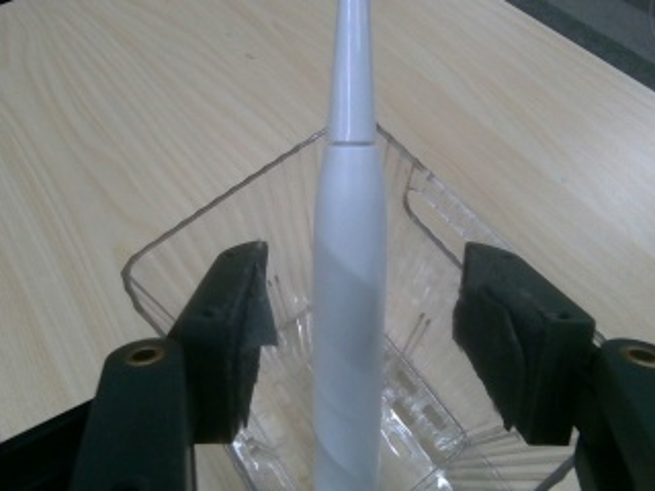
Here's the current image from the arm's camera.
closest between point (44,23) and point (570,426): point (570,426)
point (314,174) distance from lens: 15.0 cm
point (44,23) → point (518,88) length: 37.2 cm
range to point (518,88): 31.7 cm
